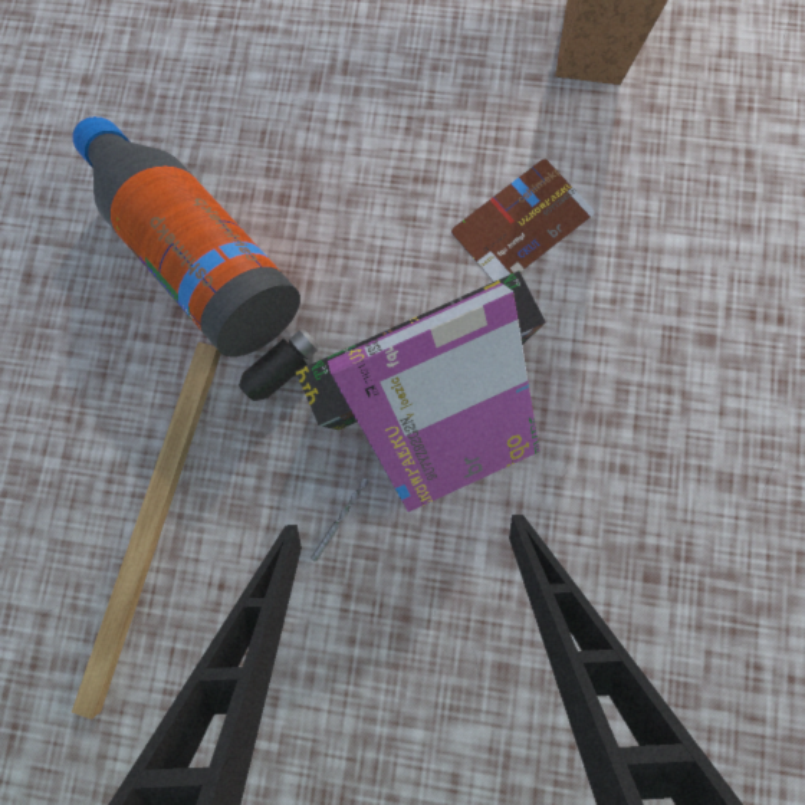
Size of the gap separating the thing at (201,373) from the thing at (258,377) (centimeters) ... 2.5
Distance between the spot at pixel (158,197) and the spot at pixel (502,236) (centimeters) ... 21.2
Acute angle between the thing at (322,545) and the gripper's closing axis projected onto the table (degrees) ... 54
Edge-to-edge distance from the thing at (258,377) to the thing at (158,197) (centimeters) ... 0.9
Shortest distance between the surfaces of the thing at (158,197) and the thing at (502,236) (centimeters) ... 11.4
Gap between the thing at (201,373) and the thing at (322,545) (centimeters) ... 10.0
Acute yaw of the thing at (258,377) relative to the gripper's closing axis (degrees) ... 39
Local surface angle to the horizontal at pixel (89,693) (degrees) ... 0
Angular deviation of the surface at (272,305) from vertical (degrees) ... 0
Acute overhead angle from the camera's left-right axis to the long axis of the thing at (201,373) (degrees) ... 74
